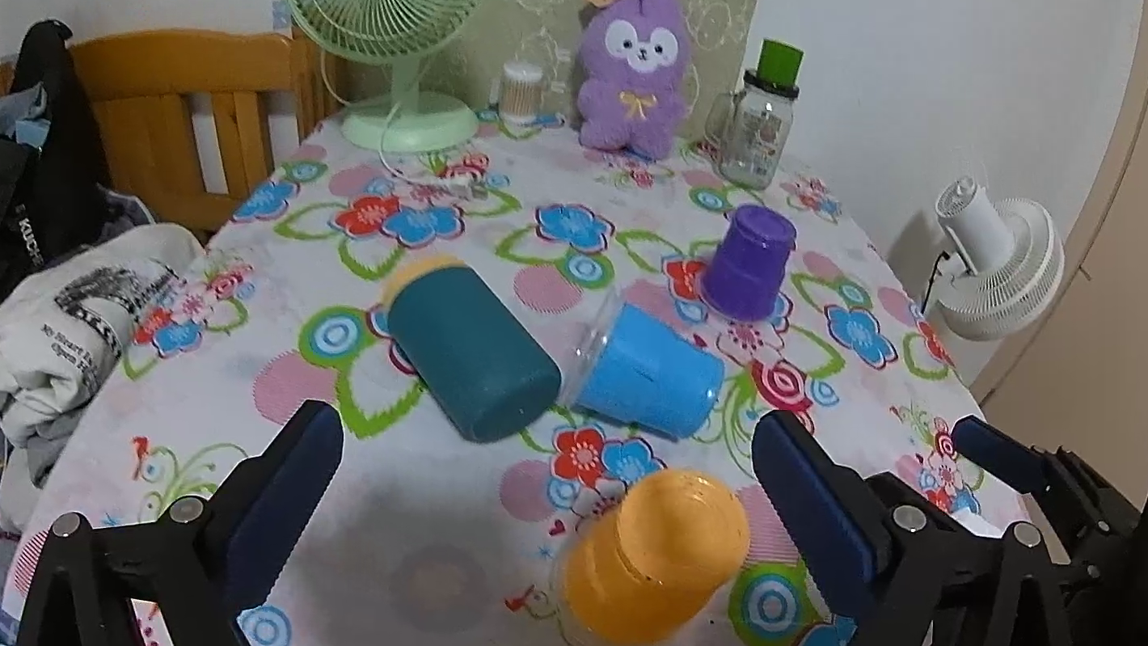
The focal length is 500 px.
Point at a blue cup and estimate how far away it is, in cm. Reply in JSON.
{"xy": [635, 371], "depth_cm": 25.4}
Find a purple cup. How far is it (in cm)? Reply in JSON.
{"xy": [743, 276], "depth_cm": 35.8}
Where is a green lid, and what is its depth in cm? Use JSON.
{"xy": [779, 61], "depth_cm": 50.2}
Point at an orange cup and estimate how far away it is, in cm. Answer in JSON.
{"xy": [653, 561], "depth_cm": 14.6}
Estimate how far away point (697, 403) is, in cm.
25.3
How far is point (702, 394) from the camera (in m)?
0.254
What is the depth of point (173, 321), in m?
0.292
